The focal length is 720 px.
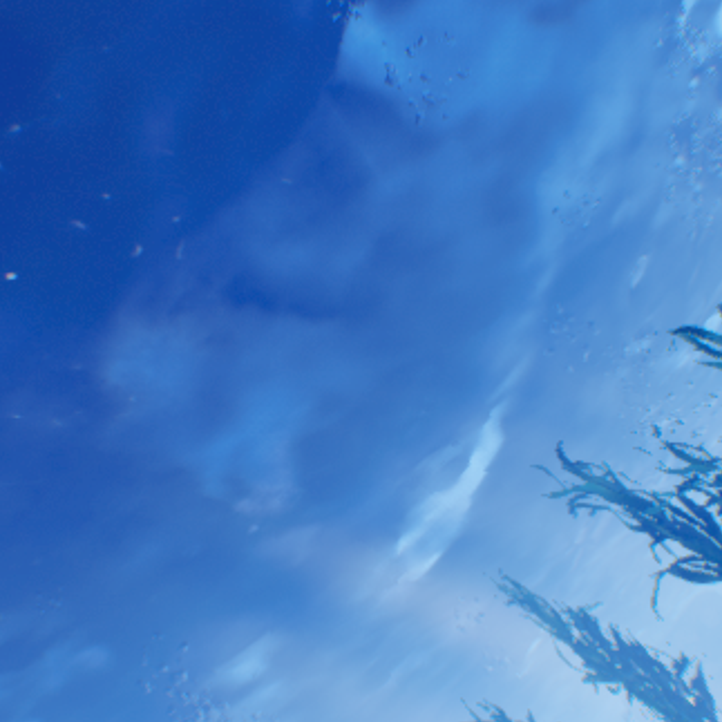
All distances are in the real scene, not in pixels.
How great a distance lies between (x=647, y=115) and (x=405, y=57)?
6.21 m

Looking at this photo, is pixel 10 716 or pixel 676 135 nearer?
pixel 10 716

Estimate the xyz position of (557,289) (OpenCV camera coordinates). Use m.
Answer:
(4.02, -1.37, 14.76)

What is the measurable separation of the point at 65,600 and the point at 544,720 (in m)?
39.6

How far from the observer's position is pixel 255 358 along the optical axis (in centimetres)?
1040

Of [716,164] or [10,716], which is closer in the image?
[10,716]

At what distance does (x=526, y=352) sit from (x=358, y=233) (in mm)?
6280

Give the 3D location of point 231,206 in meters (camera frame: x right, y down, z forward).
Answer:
(-1.54, -1.79, 8.87)

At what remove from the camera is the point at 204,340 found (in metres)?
9.64

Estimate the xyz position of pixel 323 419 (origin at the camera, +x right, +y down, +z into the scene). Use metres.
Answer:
(-0.63, 1.04, 12.11)

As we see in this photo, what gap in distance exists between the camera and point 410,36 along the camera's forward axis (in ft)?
30.5

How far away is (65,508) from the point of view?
9.58 m

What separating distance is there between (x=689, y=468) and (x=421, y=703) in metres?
20.2

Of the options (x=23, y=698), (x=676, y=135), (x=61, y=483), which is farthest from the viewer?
(x=676, y=135)

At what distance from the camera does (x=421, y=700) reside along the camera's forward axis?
78.6 ft

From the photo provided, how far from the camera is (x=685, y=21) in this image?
41.7 ft

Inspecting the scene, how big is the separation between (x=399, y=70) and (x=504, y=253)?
441cm

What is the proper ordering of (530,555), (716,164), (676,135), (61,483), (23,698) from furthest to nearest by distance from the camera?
(530,555), (716,164), (676,135), (23,698), (61,483)

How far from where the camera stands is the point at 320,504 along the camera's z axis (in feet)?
44.0

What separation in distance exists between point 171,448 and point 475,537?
11163 mm

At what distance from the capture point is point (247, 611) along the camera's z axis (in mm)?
13763

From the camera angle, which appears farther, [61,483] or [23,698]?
[23,698]

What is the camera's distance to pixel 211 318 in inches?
375
